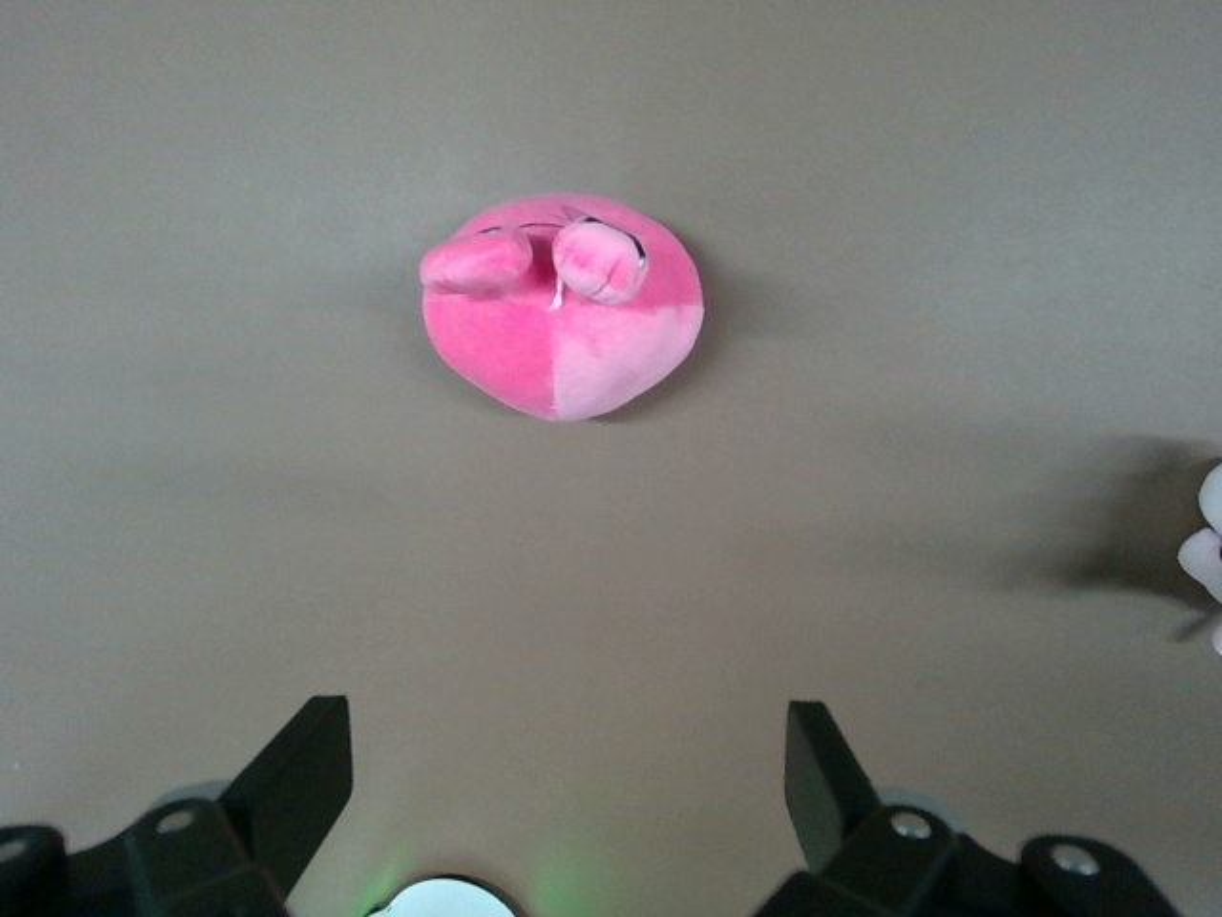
the floppy ear at [482, 262] max extent (millimeters) = 60
the floppy ear at [482, 262] width estimate (millimeters) = 29
the pink toy at [562, 300] width estimate (millimeters) = 168
